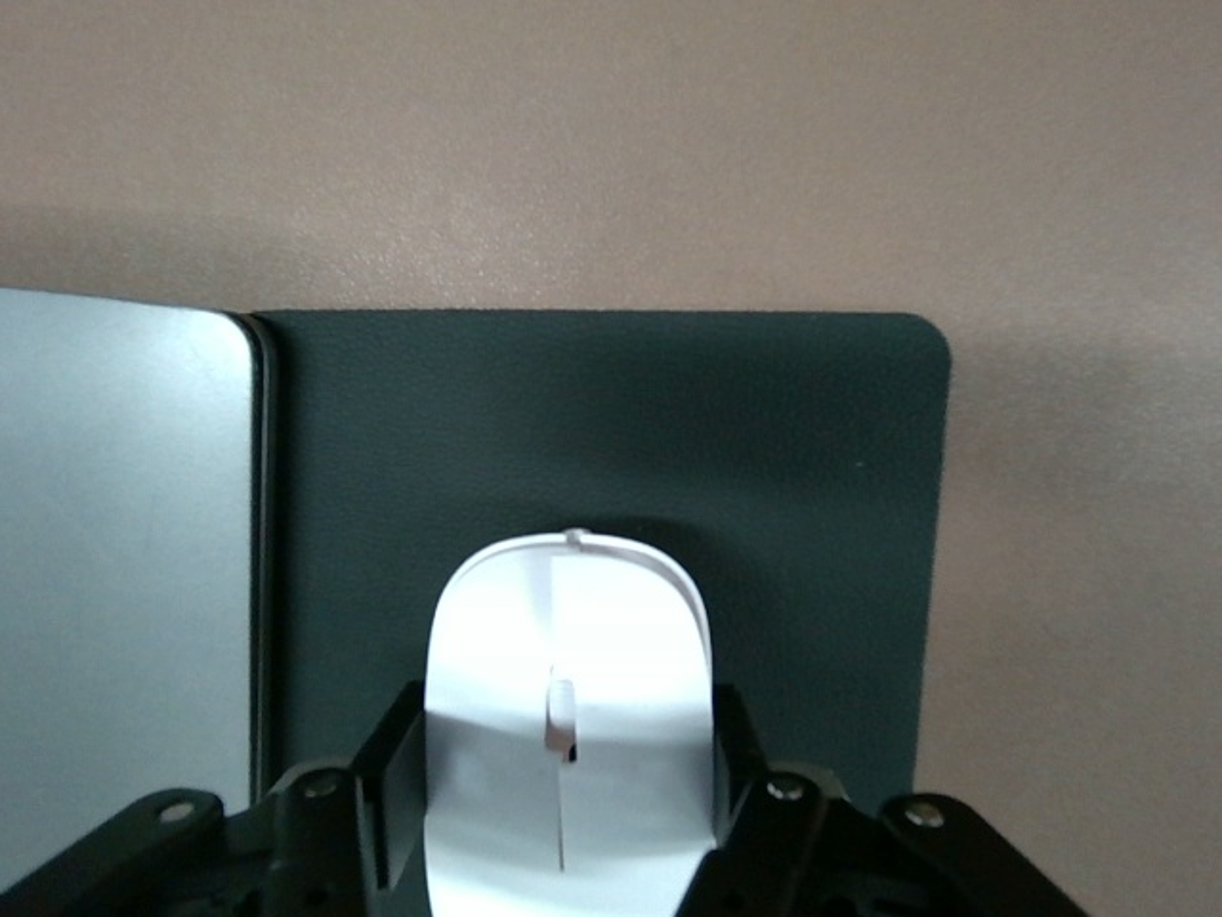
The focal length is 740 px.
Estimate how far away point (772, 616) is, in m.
0.17
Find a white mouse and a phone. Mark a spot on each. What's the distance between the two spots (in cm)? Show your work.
White mouse: pixel (569, 658), depth ~ 13.1 cm
Phone: pixel (134, 405), depth ~ 16.3 cm
Gap in the image plane ~ 10.9 cm
Depth gap = 16.3 - 13.1 = 3.2 cm
Total distance = sqrt(gap in the image plane**2 + depth gap**2) = sqrt(10.9**2 + 3.2**2) = 11.4 cm
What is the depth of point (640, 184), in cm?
15.9
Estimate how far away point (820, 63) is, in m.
0.15
